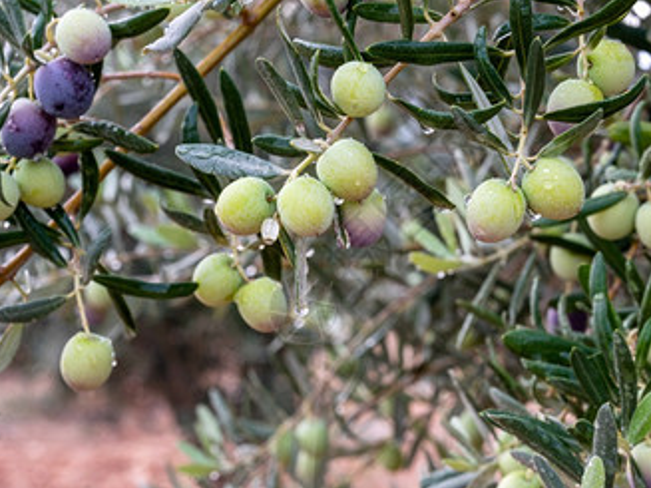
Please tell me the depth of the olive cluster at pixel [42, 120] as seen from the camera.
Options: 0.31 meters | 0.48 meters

0.48 meters

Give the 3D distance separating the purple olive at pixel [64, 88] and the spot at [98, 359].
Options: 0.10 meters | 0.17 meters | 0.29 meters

0.10 meters

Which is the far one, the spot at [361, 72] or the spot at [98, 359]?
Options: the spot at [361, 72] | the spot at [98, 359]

the spot at [98, 359]

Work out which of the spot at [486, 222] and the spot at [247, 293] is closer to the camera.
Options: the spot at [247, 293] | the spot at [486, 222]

the spot at [486, 222]

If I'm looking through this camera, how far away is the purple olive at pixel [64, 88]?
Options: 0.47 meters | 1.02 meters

0.47 meters

